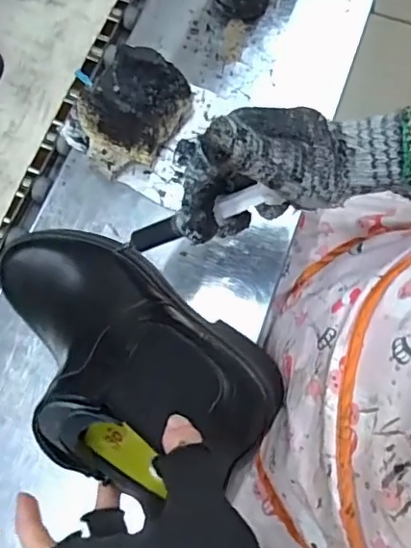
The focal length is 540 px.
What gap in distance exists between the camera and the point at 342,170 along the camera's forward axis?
1.095 ft

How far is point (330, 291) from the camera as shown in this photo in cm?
42.2

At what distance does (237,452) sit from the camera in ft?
1.091

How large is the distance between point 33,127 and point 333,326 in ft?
1.213

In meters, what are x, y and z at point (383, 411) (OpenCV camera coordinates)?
(0.100, 0.076, 0.326)

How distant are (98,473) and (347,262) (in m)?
0.240

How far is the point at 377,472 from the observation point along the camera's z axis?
323 mm

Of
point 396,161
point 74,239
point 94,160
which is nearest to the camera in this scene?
point 396,161

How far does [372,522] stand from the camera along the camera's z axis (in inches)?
12.76

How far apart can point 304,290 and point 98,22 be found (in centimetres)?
38.2

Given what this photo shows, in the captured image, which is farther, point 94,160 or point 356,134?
point 94,160

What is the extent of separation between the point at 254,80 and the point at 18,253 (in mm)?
290

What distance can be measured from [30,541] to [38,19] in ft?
1.722

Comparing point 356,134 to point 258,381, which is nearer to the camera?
point 356,134

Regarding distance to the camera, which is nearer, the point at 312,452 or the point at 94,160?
the point at 312,452

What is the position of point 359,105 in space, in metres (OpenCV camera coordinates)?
(0.478, -0.526, 1.660)

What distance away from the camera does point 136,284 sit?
41.2 cm

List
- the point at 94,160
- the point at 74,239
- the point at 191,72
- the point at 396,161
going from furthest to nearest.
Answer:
the point at 191,72 > the point at 94,160 > the point at 74,239 > the point at 396,161

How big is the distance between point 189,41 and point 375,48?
3.732ft

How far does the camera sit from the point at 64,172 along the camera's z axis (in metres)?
0.510

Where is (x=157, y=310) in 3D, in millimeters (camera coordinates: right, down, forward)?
(-36, 25, 401)

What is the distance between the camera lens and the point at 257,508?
0.470 metres

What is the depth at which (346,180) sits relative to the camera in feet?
1.103
